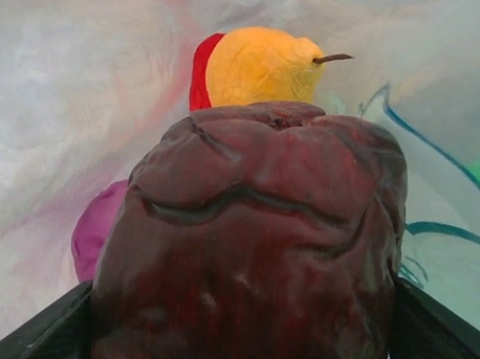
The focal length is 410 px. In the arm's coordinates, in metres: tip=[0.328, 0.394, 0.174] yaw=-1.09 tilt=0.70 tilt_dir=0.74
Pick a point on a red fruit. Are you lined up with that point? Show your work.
Red fruit: pixel (244, 285)
Where the gripper would land if lowered straight down: (244, 302)
Gap right in the picture ≈ 0.005 m
Gap up in the picture ≈ 0.005 m
Picture right, in the arm's axes = (cos(yaw), sin(yaw)) = (cos(-1.09), sin(-1.09)) = (0.462, -0.887)
Picture up, in the arm's axes = (-sin(yaw), cos(yaw)) = (0.887, 0.462)
Move = gap right × picture right + gap up × picture up = 0.005 × (0.462, -0.887) + 0.005 × (0.887, 0.462) = (0.007, -0.002) m
Goal = tip + move = (0.328, 0.394) + (0.007, -0.002) = (0.335, 0.392) m
Distance to move = √(0.007² + (-0.002)²) = 0.007 m
Lined up (within 0.02 m)? 0.007 < 0.02, so yes
